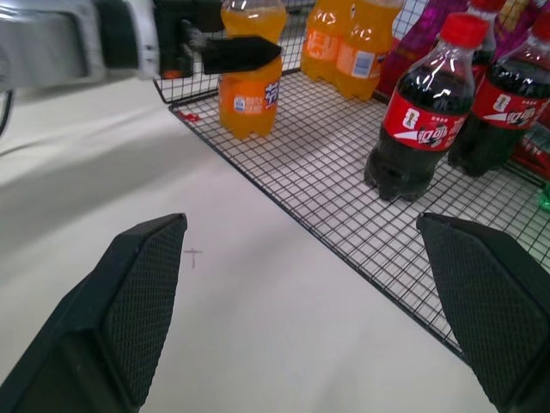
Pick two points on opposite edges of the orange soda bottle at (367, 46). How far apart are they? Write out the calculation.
Physical span ≈ 5.8 cm
Edge pixels: (343, 38), (387, 53)
Span in pixels = √((387 - 343)² + (53 - 38)²) = 46 px
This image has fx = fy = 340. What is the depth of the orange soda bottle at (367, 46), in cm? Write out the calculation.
Distance from the camera = focal length × physical span / span in pixels = 340 × 5.8 / 46 = 42.9 cm
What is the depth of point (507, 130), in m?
0.33
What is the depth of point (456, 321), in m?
0.08
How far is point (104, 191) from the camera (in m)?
0.28
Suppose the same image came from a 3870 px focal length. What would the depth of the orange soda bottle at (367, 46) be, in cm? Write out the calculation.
Distance from the camera = focal length × physical span / span in pixels = 3870 × 5.8 / 46 = 488.0 cm
